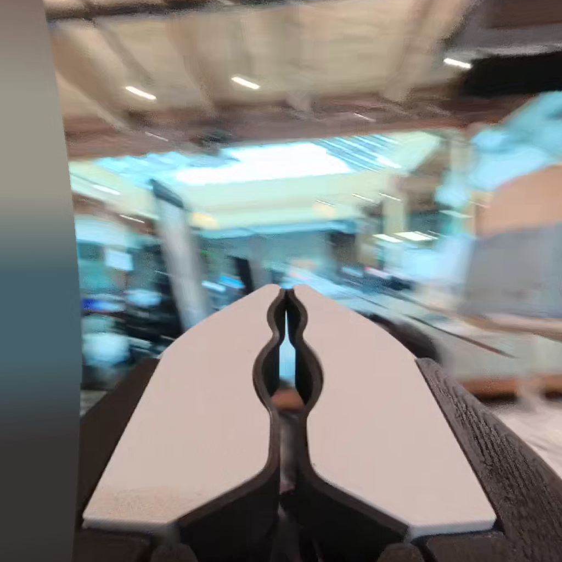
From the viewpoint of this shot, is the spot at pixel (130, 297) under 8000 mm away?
yep

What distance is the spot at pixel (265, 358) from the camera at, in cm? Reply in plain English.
In this image, the depth of the spot at pixel (265, 358) is roughly 9.4 cm.

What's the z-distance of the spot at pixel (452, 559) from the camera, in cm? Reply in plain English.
In this image, the depth of the spot at pixel (452, 559) is roughly 5.6 cm.

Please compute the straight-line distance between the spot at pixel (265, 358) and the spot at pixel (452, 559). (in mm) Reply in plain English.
From the spot at pixel (265, 358) to the spot at pixel (452, 559) it is 51 mm.

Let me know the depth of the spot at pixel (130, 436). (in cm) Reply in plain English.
The spot at pixel (130, 436) has a depth from the camera of 7.4 cm.

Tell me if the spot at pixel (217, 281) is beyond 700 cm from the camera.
nope

